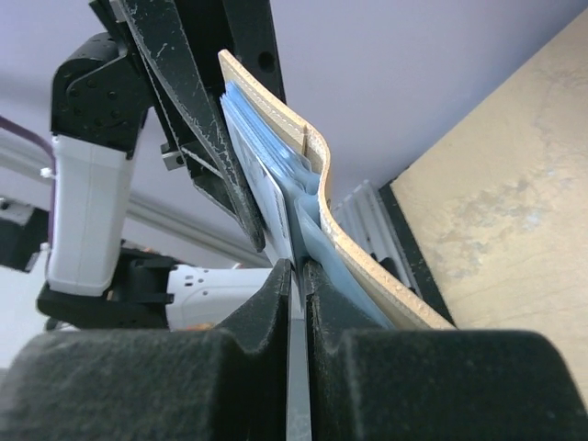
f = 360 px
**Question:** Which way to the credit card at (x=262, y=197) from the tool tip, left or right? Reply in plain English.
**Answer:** Horizontally, the credit card at (x=262, y=197) is offset from the gripper to the left.

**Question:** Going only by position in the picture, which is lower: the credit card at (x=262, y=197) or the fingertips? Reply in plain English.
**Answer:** The fingertips are lower in the picture.

